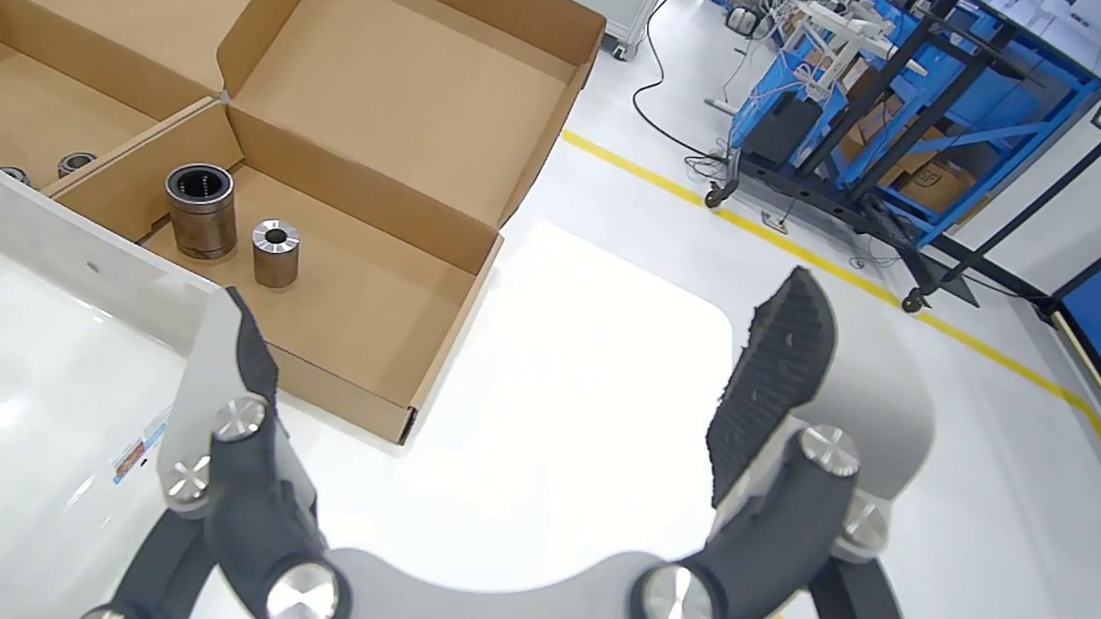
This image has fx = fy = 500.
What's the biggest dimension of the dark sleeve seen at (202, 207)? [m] 0.084
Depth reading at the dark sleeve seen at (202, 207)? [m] 0.400
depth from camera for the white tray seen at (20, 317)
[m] 0.360
